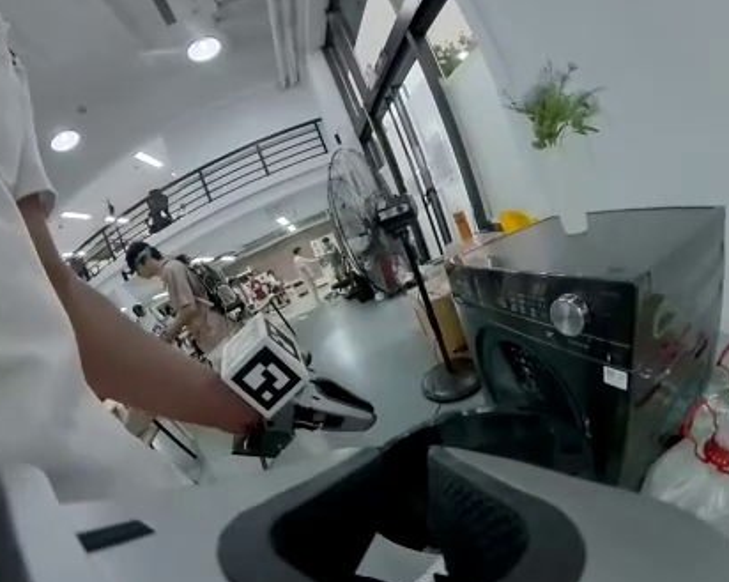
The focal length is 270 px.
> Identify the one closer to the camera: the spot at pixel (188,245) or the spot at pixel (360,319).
the spot at pixel (360,319)
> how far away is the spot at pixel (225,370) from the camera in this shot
253 mm
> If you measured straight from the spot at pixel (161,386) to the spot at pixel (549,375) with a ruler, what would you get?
620 mm
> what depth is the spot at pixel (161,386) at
249 mm
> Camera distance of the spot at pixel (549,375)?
436 mm
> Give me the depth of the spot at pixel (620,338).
259 mm
